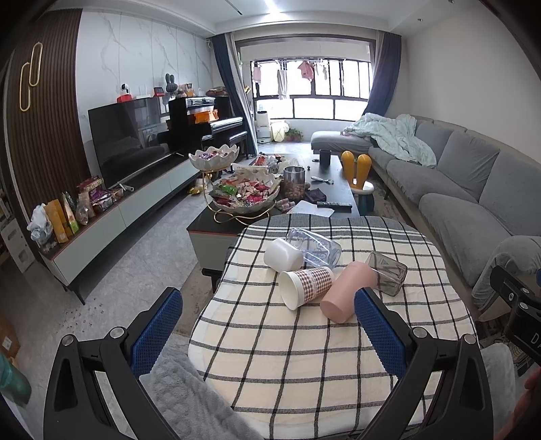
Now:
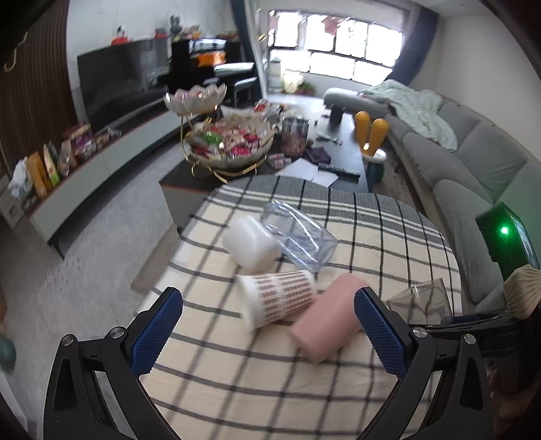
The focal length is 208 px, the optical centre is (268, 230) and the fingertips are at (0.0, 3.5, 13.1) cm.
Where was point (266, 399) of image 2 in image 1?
[315, 356]
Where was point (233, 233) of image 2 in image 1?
[270, 251]
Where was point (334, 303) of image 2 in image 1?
[346, 279]
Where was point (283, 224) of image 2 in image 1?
[301, 245]
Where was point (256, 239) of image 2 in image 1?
[288, 252]
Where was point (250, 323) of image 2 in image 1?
[295, 303]
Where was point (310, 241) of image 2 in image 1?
[322, 253]
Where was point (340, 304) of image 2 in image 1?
[350, 278]
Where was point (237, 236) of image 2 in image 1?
[274, 252]
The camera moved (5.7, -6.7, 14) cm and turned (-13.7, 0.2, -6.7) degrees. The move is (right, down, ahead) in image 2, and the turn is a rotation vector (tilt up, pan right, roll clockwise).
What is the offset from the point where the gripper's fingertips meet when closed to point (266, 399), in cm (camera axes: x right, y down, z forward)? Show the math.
Same point in image 1: (315, 356)
Lens distortion: too large to triangulate
Depth ~ 19.2 cm
Right of the camera ~ -0.2 cm
Down from the camera ~ 20.6 cm
From the fingertips = (right, down, depth) - fingertips = (-0.2, 20.6, 19.2) - (0.0, 3.5, 13.1) = (-0.2, 17.1, 6.1) cm
Between the fingers? no
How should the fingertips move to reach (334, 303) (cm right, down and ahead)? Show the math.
Same point in image 1: (346, 279)
Lens distortion: small
Corrected for the turn = (346, 279) rotated by (13.7, -0.2, 6.7) degrees = (340, 237)
Shift in y = 237 - 303 = -66 px
Pixels from centre = 237 - 230 = 7 px
Depth = (focal length * move down - pixels from centre * move ahead) / shift = (208 * (-6.7) - 7 * 14) / (-66) = (-1393.6 - 98) / (-66) = -1491.6 / (-66) = 22.6 cm
Right of the camera ~ 7.8 cm
Down from the camera ~ 8.6 cm
From the fingertips = (right, down, depth) - fingertips = (7.8, 8.6, 22.6) - (0.0, 3.5, 13.1) = (7.8, 5.1, 9.5) cm
Between the fingers? no
